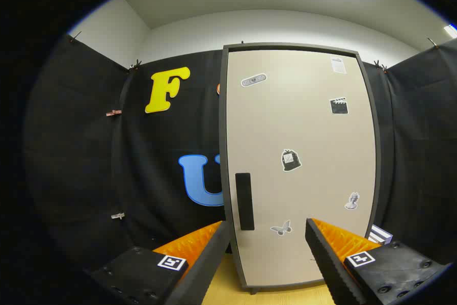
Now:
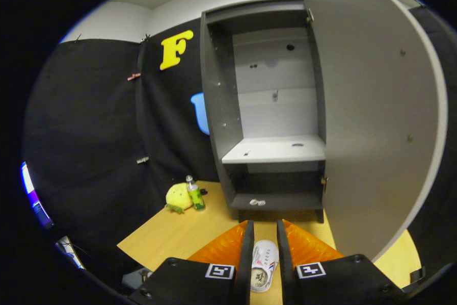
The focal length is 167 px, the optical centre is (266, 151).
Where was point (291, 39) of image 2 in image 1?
hidden
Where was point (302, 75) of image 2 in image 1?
hidden
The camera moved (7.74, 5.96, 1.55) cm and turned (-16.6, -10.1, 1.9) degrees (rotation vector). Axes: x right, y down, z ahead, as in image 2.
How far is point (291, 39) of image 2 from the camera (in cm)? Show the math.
In image 1: hidden, so can't triangulate
Depth ≈ 32.6 cm
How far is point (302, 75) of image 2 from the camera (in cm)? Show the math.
In image 1: hidden, so can't triangulate
Depth ≈ 36.0 cm
